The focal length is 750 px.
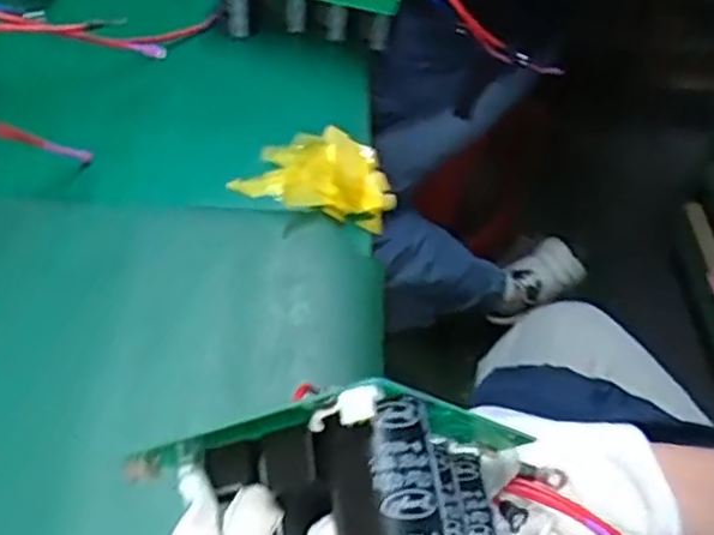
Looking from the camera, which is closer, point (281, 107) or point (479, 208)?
point (281, 107)

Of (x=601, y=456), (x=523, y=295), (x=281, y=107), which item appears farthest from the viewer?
(x=523, y=295)

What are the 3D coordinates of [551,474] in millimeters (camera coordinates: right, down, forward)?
(97, 104, 381)

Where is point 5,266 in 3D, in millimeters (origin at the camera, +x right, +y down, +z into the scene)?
(-217, 0, 451)

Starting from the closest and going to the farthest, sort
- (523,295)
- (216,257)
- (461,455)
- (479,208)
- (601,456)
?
(461,455), (601,456), (216,257), (523,295), (479,208)

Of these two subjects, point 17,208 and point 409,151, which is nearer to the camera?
point 17,208

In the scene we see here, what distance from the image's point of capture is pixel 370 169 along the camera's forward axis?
1.720 feet

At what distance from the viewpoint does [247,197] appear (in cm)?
51.0

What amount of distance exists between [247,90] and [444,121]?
1.191 ft

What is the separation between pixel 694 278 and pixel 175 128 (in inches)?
40.57

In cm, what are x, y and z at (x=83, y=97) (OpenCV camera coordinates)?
(-19.3, -12.0, 51.8)

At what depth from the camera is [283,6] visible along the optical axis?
594 millimetres

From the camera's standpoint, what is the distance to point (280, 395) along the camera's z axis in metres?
0.418

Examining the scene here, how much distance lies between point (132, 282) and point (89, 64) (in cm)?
17.8

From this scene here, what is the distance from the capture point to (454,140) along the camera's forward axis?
93.6cm

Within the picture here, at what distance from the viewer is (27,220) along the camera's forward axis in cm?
47.1

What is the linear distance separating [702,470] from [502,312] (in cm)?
74.9

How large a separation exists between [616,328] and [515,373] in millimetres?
117

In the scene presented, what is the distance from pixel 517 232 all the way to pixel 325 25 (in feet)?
2.907

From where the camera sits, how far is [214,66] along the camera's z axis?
1.941 ft

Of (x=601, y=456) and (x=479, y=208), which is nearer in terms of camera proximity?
(x=601, y=456)

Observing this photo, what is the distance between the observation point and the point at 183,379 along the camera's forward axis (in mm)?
422

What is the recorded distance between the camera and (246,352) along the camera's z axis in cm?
43.4
